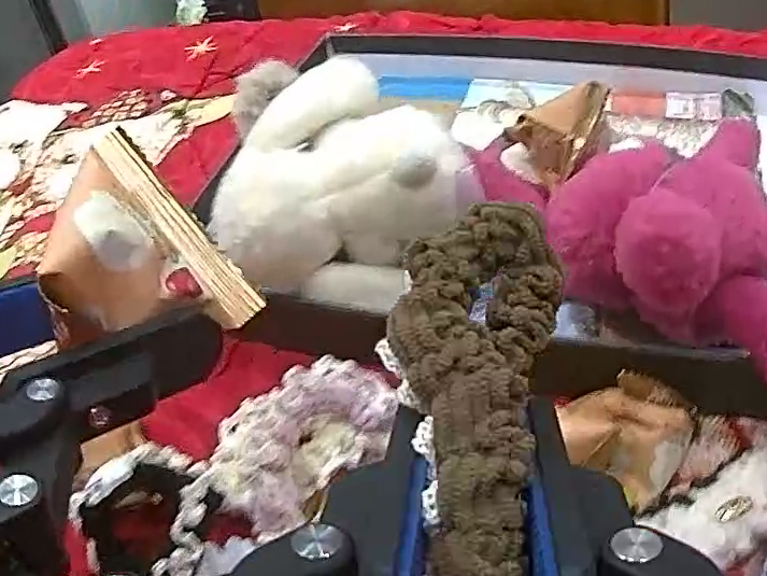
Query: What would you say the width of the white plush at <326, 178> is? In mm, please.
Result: ~96 millimetres
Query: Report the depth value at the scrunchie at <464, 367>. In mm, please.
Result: ~110 millimetres
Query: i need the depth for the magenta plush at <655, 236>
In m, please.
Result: ~0.184 metres
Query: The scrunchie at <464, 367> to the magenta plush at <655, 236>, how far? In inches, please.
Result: ~3.7 inches
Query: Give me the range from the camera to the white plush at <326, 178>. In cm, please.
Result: ~24.4 centimetres
